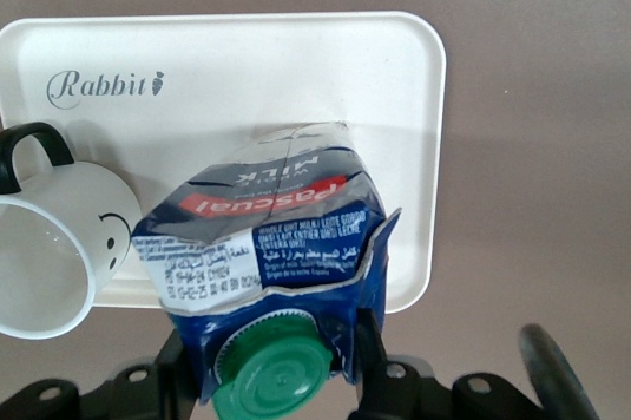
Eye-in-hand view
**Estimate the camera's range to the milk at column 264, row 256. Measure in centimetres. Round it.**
Approximately 12 cm.

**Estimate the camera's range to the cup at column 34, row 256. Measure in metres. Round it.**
I'd say 0.31 m.

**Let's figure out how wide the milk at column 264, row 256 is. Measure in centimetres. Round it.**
Roughly 8 cm.

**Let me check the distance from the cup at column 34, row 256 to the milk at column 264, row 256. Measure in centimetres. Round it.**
The distance is about 26 cm.

